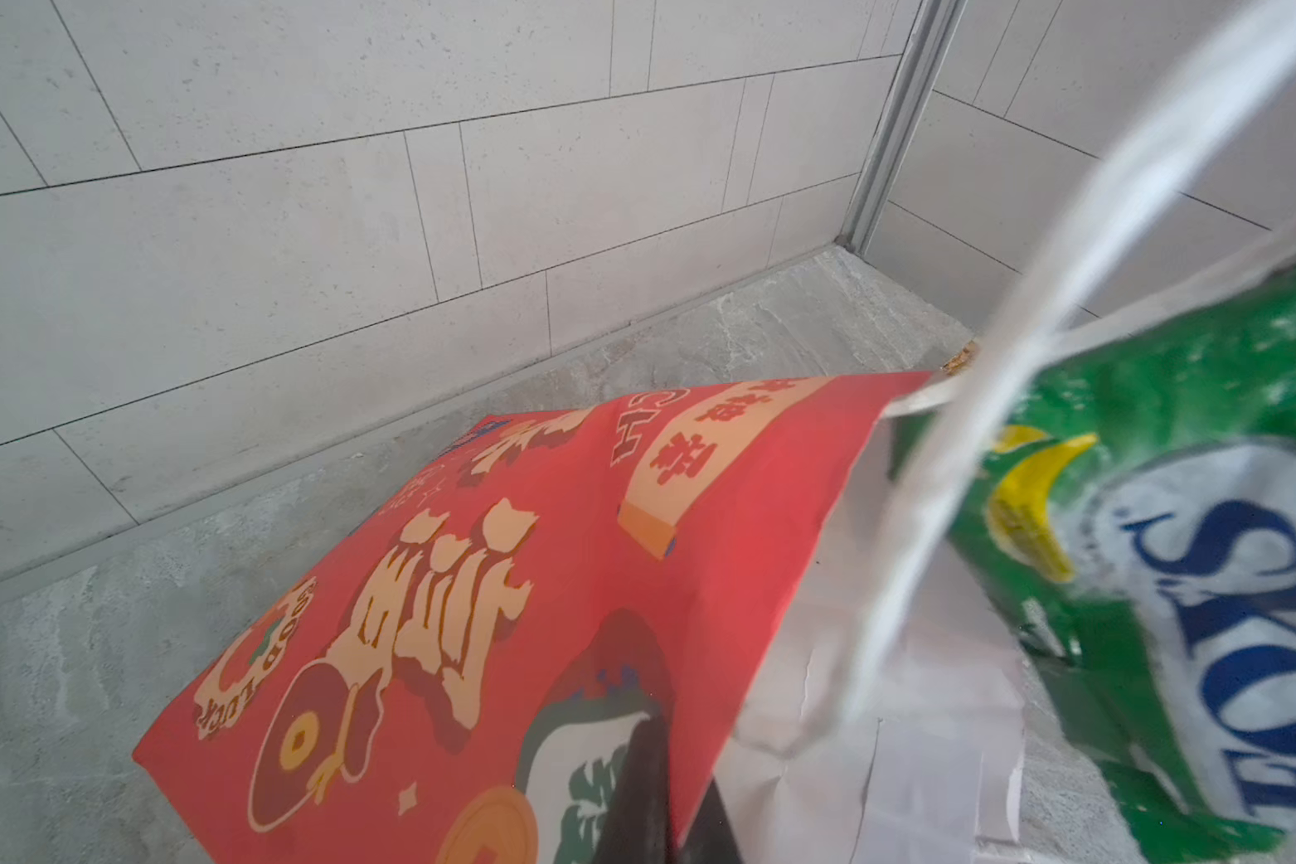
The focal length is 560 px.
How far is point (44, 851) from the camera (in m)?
0.251
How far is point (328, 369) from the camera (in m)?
0.422
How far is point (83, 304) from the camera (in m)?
0.310
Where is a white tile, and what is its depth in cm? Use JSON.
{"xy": [99, 291], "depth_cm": 31.2}
